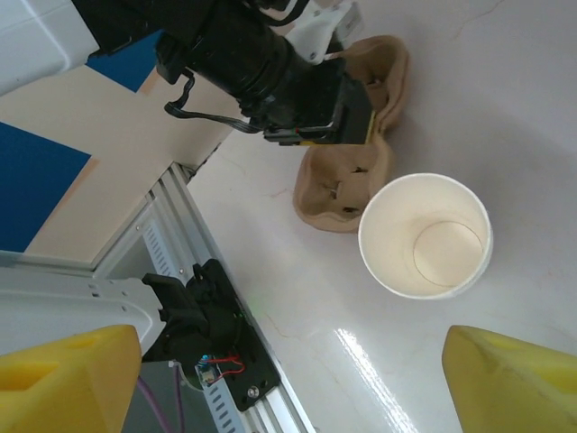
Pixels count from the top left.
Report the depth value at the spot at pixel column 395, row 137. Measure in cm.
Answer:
40.6 centimetres
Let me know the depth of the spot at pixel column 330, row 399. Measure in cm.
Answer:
38.0 centimetres
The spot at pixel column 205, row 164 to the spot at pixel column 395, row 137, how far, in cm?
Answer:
31.6 centimetres
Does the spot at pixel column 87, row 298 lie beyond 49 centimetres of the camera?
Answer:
no
